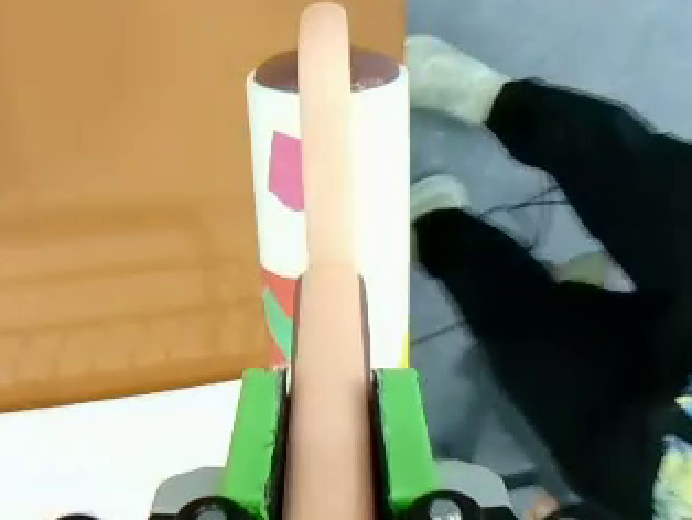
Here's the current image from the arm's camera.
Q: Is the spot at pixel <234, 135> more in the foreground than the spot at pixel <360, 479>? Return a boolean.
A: False
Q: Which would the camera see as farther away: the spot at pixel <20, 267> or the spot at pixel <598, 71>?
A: spot at pixel <598, 71>
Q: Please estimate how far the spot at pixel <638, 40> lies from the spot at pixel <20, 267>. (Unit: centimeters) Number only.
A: 137.1
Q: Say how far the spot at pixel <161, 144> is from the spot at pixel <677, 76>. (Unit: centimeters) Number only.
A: 141.9
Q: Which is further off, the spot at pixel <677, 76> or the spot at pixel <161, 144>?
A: spot at pixel <677, 76>
